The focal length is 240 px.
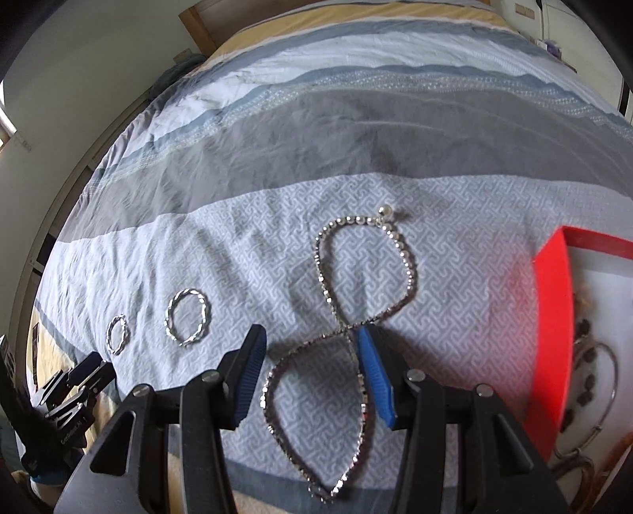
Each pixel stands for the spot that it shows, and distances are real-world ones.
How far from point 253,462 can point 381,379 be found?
0.09m

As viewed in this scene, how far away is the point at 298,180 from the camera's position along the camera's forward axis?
0.17 m

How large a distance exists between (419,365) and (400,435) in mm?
35

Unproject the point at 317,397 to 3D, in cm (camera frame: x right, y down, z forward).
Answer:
(0.2, 6.3, 10.5)

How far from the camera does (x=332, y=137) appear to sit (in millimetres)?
182

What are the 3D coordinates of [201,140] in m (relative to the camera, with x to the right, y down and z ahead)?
(-0.158, -0.180, 0.287)

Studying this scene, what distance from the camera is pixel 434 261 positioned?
117 millimetres

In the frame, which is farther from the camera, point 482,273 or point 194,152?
point 194,152

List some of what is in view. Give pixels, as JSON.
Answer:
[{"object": "red tray", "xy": [552, 336]}, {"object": "beaded chain", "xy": [356, 316]}]

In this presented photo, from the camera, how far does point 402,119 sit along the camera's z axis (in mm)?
173

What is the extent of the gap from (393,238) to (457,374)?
0.262 feet

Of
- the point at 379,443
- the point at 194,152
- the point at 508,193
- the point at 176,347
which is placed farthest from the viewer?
the point at 194,152

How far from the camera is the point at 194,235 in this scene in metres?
0.18

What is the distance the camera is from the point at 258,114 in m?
0.26

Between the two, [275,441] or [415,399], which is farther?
[275,441]

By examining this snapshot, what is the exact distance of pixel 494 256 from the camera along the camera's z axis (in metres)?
0.11

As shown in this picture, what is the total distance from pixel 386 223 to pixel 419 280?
3.9 centimetres

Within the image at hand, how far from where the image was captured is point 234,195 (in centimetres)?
18.8
